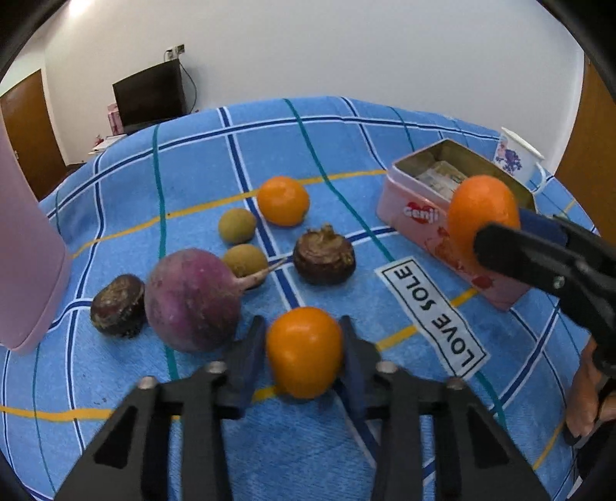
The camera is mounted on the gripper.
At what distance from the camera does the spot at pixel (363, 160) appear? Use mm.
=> 243 millimetres
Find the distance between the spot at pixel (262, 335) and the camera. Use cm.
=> 10.2 centimetres
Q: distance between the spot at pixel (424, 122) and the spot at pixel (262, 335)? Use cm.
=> 36.8 centimetres
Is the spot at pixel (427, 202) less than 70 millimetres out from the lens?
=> no
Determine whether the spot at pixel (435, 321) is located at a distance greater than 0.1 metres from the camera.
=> yes
